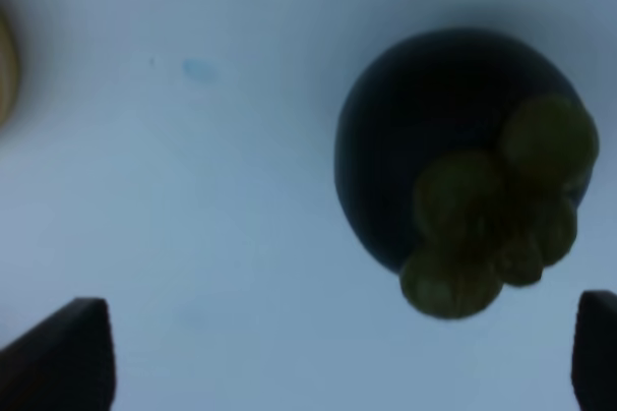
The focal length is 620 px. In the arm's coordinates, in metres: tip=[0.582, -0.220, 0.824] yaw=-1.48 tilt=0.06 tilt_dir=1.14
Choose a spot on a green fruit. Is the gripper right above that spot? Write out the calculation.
Green fruit: at (550, 136)
Where the gripper would land: (341, 157)
Error right in the image ~ 0.048 m
Error up in the image ~ 0.027 m
Image right, in the arm's axes = (cos(yaw), sin(yaw)) = (cos(-1.48), sin(-1.48)) = (0.091, -0.996)
Image up, in the arm's axes = (-sin(yaw), cos(yaw)) = (0.996, 0.091)
Move = error right * image right + error up * image up = 0.048 * (0.091, -0.996) + 0.027 * (0.996, 0.091) = (0.031, -0.045) m
New position = tip + move = (0.582, -0.220) + (0.031, -0.045) = (0.613, -0.265) m
Length of the move = sqrt(0.031**2 + (-0.045)**2) = 0.055 m
Lined up (within 0.02 m)? 0.055 >= 0.02, so no
